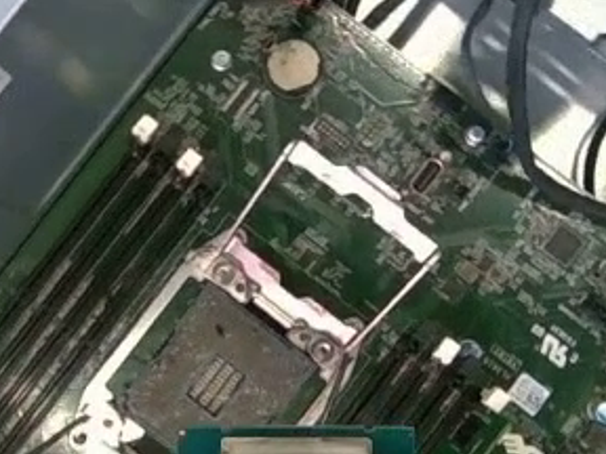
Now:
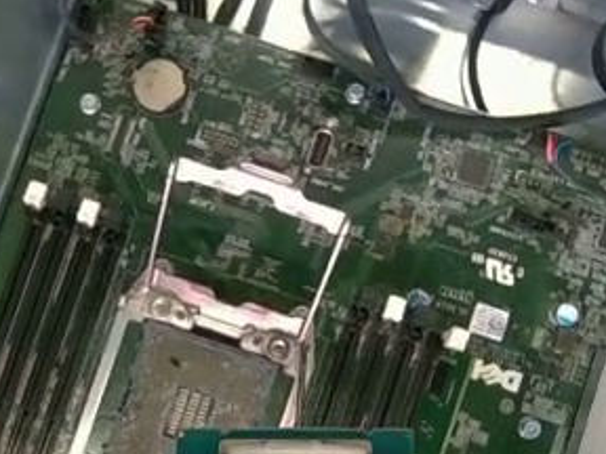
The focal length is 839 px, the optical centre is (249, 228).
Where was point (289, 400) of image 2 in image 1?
[315, 402]
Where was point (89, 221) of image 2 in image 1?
[187, 171]
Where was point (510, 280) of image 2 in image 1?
[561, 362]
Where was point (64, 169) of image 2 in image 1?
[175, 114]
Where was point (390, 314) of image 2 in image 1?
[440, 354]
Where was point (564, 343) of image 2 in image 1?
[594, 439]
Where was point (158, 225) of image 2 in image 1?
[254, 197]
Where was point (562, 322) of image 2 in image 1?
[599, 418]
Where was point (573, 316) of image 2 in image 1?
out of view
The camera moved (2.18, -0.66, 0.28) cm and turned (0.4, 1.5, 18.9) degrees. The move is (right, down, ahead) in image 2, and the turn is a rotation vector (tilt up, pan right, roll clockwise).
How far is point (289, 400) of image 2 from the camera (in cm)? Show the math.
In image 1: (315, 402)
Lens distortion: small
Corrected for the turn = (315, 402) rotated by (-0.4, -1.5, -18.9) degrees = (347, 380)
Shift in x = 347 - 289 = 58 px
Pixels from centre = 347 - 249 = 98 px
Depth = (focal length * move right - pixels from centre * move ahead) / shift = (839 * 2.18 - 98 * 0.28) / 58 = (1829.02 - 27.44) / 58 = 1801.58 / 58 = 31.1 cm
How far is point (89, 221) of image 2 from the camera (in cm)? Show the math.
In image 1: (187, 171)
Lens distortion: small
Corrected for the turn = (187, 171) rotated by (-0.4, -1.5, -18.9) degrees = (151, 203)
Shift in x = 151 - 89 = 62 px
Pixels from centre = 151 - 249 = -98 px
Depth = (focal length * move right - pixels from centre * move ahead) / shift = (839 * 2.18 - (-98) * 0.28) / 62 = (1829.02 - (-27.44)) / 62 = 1856.46 / 62 = 29.9 cm
